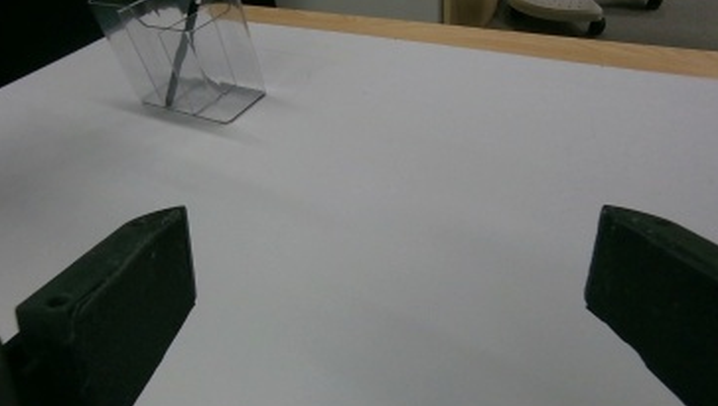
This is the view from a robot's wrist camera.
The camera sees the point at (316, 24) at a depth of 57 centimetres.
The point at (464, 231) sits 26 centimetres from the camera.
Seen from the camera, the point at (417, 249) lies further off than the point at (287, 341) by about 3 centimetres.
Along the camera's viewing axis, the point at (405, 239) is 26 centimetres out.
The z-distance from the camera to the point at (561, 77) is 37 centimetres.
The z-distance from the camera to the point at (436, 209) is 27 centimetres.
